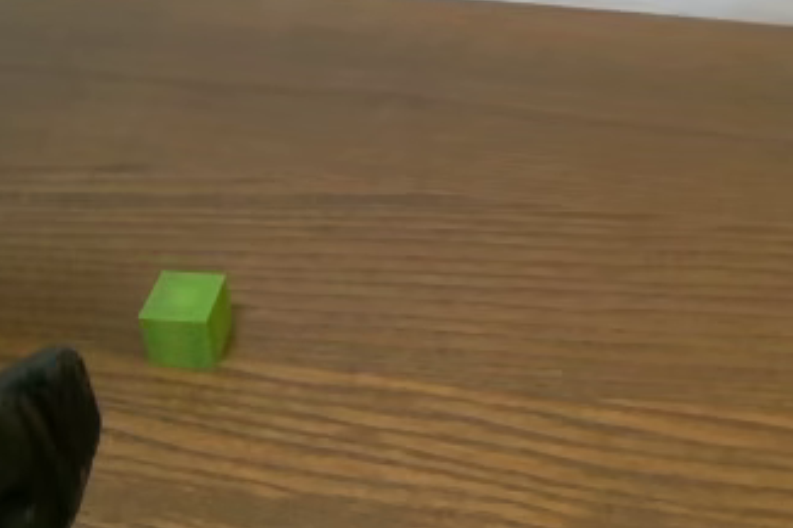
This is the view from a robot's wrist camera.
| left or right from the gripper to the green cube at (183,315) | Left |
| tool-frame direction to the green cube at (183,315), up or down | Down |
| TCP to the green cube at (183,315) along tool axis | 16.4 cm |
